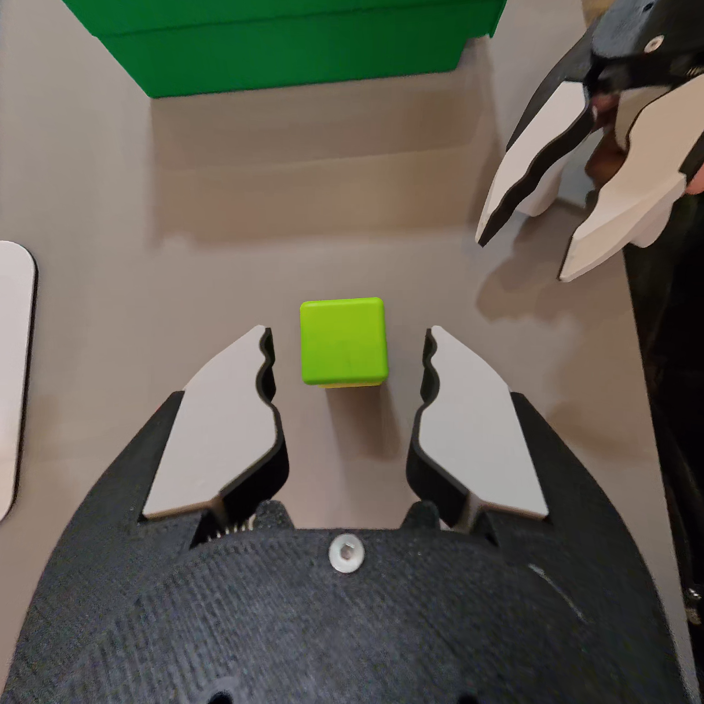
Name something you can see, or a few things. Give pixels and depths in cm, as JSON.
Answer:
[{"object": "lime cube", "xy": [344, 340], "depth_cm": 14.2}, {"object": "desk", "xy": [95, 304], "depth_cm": 23.7}]

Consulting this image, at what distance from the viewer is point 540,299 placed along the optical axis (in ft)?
0.739

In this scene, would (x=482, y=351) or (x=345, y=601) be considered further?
(x=482, y=351)

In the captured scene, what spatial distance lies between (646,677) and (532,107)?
24.9 centimetres

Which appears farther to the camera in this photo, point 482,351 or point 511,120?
point 511,120

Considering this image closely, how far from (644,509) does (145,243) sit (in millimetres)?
423

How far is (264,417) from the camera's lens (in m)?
0.081

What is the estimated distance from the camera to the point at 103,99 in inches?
10.20

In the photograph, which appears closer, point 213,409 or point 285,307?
point 213,409

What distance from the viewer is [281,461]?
75 millimetres

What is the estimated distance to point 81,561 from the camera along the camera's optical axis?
5.2cm

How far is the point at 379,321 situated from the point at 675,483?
0.977 feet

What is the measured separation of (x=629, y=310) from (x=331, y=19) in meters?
0.298

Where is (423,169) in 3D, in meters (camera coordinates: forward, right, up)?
(0.241, 0.058, 0.149)

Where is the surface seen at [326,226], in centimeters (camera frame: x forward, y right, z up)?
(23.9, -2.1, 10.1)

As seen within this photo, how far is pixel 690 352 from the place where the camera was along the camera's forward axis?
0.783ft

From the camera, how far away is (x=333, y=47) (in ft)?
0.734

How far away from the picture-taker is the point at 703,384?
228 mm
